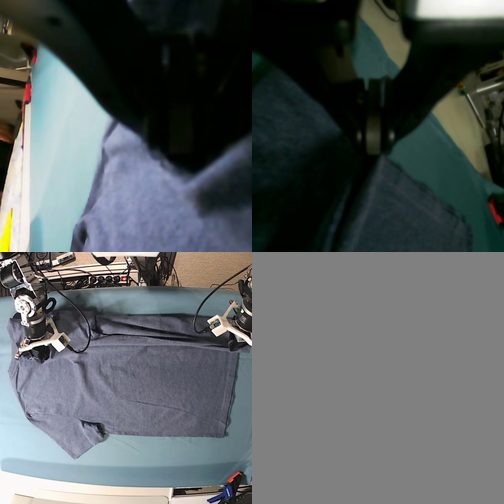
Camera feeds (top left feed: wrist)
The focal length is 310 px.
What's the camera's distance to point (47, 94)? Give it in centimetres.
I'd say 64.2 cm.

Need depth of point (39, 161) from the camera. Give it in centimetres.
It's 60.7 cm away.

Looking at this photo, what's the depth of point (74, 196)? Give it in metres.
It's roughly 0.341 m from the lens.

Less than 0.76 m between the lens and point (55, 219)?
Yes

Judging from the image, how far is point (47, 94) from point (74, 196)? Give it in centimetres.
It comes to 34.4 cm.

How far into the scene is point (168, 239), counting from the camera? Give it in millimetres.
Somewhere near 161 mm.

